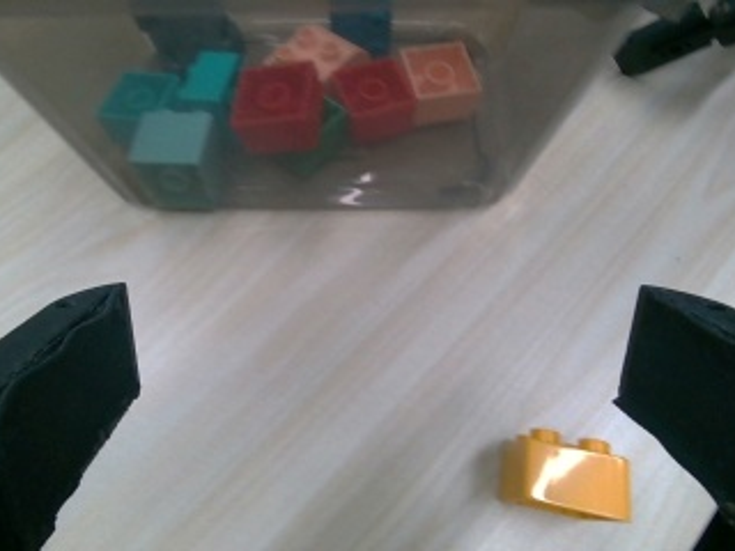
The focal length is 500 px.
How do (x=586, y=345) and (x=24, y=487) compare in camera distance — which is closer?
(x=24, y=487)

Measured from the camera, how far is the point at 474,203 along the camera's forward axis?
0.765 feet

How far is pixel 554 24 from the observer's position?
5.31 inches

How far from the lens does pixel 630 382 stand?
9.3 centimetres

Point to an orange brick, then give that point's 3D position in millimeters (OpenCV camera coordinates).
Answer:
(568,474), at (63, 63, 162)

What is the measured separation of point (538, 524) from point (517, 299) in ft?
0.286

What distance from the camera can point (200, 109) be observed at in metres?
0.163

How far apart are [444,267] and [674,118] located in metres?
0.150

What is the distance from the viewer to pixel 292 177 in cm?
20.7

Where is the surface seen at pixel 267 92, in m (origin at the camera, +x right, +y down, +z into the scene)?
(-0.032, -0.059, 0.158)

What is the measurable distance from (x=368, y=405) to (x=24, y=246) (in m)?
0.177

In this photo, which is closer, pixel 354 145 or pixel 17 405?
pixel 17 405

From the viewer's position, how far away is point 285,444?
191 mm

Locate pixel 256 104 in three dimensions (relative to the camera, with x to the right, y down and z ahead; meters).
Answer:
(-0.037, -0.057, 0.162)

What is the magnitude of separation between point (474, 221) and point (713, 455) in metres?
0.166

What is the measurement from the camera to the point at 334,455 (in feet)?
0.622

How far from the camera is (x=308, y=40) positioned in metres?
0.136

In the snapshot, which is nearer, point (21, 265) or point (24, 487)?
point (24, 487)
